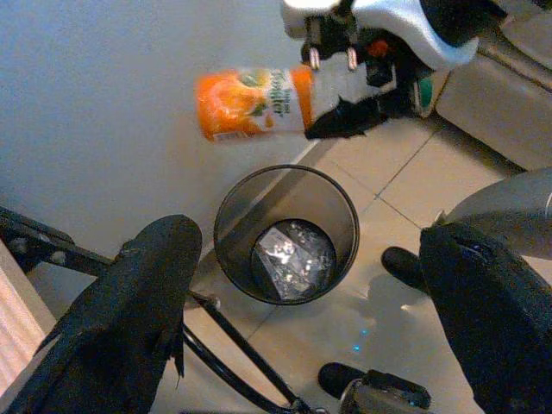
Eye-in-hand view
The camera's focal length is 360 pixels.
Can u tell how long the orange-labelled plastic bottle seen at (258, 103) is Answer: About 91 mm.
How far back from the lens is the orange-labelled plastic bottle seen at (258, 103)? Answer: The depth is 259 mm.
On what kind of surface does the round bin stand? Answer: A pale tiled floor
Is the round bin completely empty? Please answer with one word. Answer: No
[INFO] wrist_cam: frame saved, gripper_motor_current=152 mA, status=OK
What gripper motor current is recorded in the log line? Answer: 152 mA
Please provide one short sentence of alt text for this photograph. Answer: A robotic gripper holds an orange-labelled bottle near a dark, see-through waste bin.
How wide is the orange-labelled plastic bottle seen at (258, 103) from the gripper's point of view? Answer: About 50 mm.
